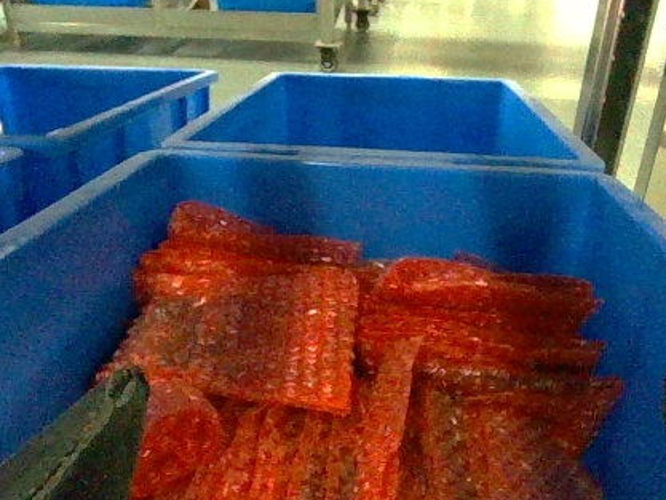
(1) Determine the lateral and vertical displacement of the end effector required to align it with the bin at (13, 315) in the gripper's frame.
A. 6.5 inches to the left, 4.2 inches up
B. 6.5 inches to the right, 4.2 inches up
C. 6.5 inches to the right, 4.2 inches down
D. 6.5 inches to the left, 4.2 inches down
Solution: D. 6.5 inches to the left, 4.2 inches down
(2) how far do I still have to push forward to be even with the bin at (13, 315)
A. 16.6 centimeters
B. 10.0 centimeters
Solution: A. 16.6 centimeters
